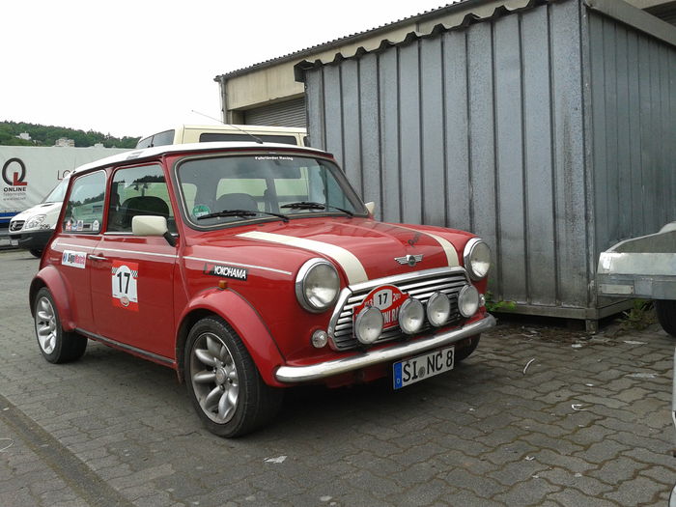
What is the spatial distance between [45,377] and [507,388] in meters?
3.57

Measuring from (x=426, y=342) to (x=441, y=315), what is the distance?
201mm

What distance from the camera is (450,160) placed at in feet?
20.4

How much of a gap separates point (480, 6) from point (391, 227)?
9.46 metres

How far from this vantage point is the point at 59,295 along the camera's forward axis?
16.9 feet

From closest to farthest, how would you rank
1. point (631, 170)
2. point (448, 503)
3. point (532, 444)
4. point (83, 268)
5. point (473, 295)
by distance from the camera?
point (448, 503)
point (532, 444)
point (473, 295)
point (83, 268)
point (631, 170)

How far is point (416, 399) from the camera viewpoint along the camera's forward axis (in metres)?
4.09

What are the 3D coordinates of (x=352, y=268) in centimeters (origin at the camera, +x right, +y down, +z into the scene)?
(7, 8, 341)

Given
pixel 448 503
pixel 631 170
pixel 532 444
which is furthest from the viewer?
pixel 631 170

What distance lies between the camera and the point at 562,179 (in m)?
5.44

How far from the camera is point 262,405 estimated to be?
3.42 metres

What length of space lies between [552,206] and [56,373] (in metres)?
4.40

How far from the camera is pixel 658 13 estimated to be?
10086 millimetres

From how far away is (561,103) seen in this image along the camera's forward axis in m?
5.40

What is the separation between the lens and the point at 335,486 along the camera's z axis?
117 inches

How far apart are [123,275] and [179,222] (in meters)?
0.69

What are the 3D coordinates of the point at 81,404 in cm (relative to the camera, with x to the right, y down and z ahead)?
(-176, 103, 439)

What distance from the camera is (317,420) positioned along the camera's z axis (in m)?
3.82

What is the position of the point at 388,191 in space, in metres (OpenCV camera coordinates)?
(0.54, -0.65, 6.78)

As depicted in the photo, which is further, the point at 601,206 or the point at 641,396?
the point at 601,206

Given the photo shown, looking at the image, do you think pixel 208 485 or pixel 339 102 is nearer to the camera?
pixel 208 485

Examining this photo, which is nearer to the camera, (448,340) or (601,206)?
(448,340)

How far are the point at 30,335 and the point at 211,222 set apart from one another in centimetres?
391
